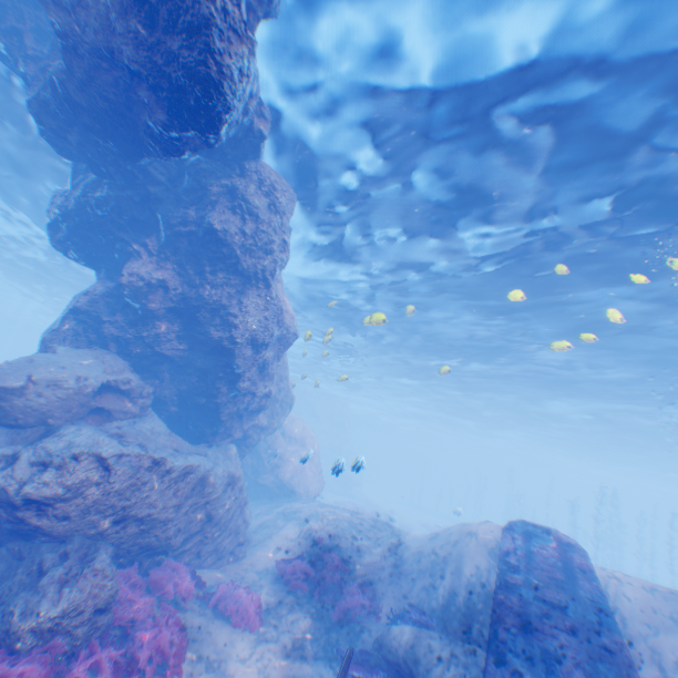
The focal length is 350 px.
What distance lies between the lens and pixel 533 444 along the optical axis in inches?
2029

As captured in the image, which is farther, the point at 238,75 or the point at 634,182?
the point at 634,182

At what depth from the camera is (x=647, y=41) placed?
21.5ft

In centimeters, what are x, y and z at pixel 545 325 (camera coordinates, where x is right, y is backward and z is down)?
(1018, -1750, -68)

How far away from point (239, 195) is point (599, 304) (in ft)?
48.1

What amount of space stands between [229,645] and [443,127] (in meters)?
13.6

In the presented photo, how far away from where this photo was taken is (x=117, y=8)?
5.55 meters

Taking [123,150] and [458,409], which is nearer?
[123,150]

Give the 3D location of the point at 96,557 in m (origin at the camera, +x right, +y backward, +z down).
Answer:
(-4.80, -7.03, 4.34)

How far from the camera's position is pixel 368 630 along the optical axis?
9786mm

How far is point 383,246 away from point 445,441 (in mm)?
68661

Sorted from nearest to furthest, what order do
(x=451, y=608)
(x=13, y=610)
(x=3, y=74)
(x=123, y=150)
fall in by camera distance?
(x=13, y=610), (x=123, y=150), (x=451, y=608), (x=3, y=74)

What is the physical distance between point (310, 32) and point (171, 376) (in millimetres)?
10324

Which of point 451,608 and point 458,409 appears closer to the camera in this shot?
point 451,608

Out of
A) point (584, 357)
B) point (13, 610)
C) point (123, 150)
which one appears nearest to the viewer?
point (13, 610)

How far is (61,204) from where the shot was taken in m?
10.4

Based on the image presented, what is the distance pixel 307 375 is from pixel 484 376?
22.8 meters

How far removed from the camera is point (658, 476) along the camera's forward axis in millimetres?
50866

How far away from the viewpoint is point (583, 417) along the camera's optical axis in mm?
31310

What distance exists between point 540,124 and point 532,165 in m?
1.22

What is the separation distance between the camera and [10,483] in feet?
22.7

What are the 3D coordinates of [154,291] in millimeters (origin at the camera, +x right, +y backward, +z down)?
(-5513, -10572, -1407)

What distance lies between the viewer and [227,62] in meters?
5.81
